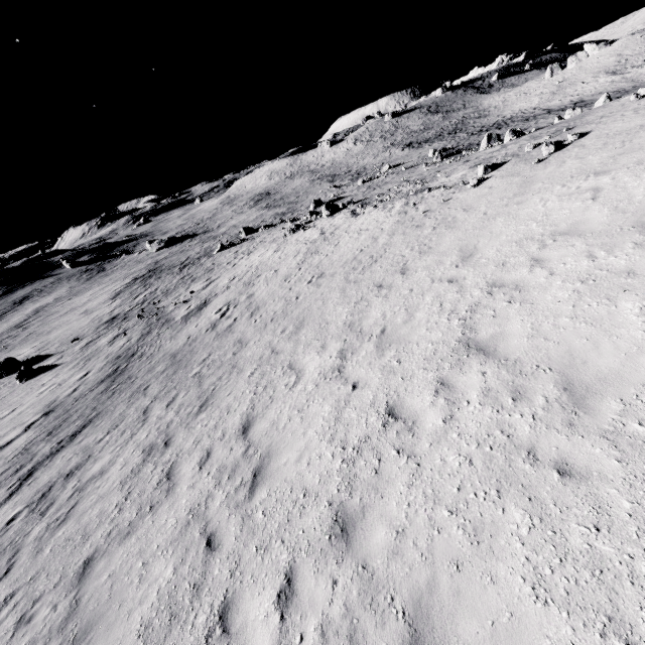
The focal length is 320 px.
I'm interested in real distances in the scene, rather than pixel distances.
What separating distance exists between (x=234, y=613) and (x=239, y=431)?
3.87 m

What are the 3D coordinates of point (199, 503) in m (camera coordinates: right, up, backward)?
(-2.63, -3.85, -6.86)

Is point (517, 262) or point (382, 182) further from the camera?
point (382, 182)

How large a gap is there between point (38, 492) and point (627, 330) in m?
15.2

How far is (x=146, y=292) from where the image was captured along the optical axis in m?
34.5

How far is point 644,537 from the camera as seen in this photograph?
333 centimetres

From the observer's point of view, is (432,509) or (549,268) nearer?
(432,509)

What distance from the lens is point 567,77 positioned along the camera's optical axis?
208ft

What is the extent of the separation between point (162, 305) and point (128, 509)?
20.3m

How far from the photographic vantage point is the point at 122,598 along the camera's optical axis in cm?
581

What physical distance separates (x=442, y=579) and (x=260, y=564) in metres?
2.88

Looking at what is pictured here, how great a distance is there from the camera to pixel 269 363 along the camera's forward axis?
10492mm

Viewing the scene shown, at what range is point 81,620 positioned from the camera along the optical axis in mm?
5793

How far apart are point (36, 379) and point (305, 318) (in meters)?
20.0

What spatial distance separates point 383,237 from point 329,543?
13.0 m

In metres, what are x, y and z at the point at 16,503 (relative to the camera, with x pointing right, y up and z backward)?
(-9.25, -5.47, -9.76)

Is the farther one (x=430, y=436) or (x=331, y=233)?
(x=331, y=233)

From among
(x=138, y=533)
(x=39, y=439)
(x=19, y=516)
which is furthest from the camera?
(x=39, y=439)

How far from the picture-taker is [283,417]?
312 inches

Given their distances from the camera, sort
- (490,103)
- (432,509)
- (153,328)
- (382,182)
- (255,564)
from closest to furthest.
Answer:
1. (432,509)
2. (255,564)
3. (153,328)
4. (382,182)
5. (490,103)

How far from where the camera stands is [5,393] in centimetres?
2064

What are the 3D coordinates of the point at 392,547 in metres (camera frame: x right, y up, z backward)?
(0.97, -3.12, -4.47)

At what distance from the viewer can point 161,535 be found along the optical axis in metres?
6.59
